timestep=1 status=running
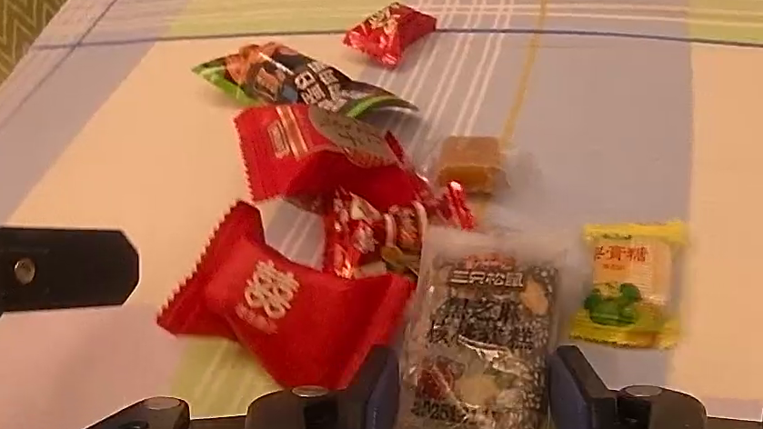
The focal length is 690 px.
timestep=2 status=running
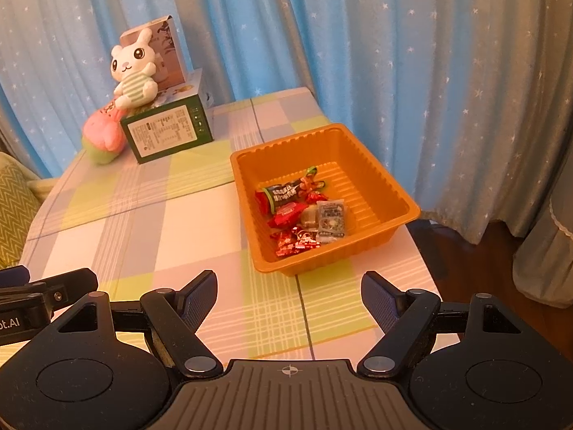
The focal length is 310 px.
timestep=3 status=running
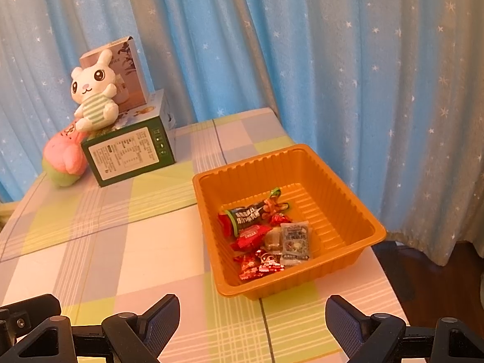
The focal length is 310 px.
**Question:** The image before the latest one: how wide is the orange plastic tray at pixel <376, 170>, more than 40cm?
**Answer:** No

